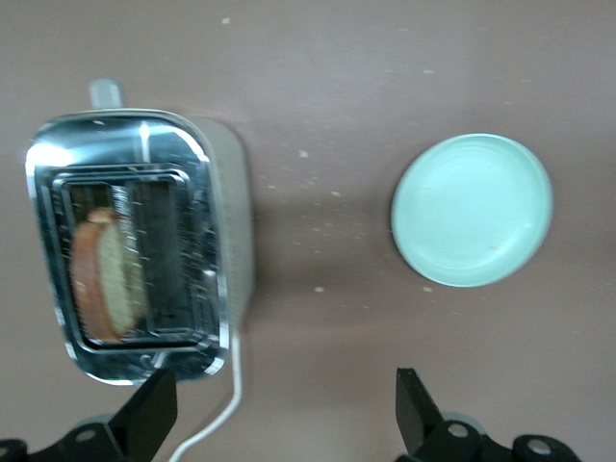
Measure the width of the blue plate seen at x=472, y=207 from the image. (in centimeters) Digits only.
21
